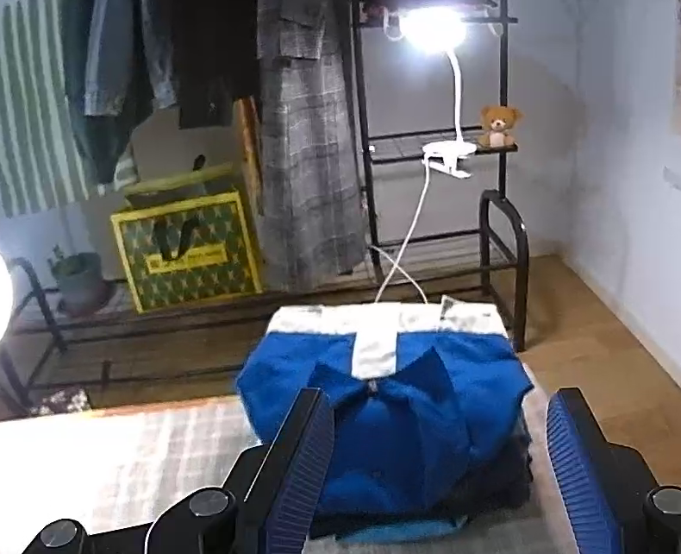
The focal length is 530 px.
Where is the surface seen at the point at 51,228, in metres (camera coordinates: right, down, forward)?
(-0.844, -0.131, 1.363)

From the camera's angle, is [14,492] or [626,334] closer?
[14,492]

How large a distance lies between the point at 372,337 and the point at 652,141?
3.086 feet

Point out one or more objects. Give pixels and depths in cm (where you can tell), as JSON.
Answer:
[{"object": "black clothes rack", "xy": [359, 66], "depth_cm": 115.1}, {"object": "yellow-green bag", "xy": [187, 251], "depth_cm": 123.0}, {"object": "clip lamp", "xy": [434, 31], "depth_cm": 87.4}, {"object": "white band", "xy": [375, 349]}]

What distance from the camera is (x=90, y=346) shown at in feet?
5.248

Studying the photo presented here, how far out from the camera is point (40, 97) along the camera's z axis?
111.0cm

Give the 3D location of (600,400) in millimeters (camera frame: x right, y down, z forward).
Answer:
(616, 306, 1140)

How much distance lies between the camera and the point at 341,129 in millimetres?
1099

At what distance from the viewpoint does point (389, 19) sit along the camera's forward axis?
1.008 meters

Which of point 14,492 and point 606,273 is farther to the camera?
point 606,273

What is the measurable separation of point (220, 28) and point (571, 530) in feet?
3.188

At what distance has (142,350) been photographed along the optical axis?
1.554 metres

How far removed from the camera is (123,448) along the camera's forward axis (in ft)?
2.464

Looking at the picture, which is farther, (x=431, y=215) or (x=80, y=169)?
(x=431, y=215)

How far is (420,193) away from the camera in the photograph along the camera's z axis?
1.681m

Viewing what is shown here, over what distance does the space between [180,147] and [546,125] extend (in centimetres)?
114.0

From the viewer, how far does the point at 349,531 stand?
0.537 meters

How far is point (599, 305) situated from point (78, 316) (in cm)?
154.9
